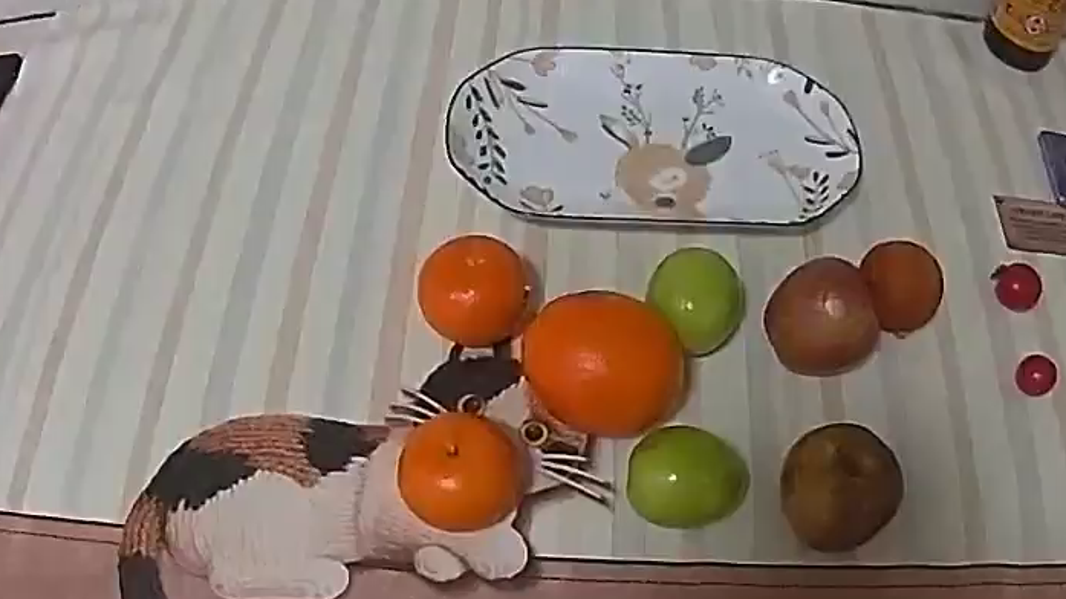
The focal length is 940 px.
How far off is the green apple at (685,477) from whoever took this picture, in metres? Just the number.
0.465
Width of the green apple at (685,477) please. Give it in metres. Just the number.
0.063
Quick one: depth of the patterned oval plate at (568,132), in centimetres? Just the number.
62.3
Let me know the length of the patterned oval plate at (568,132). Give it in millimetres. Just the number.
281
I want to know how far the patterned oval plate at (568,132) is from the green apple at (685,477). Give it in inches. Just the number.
10.9
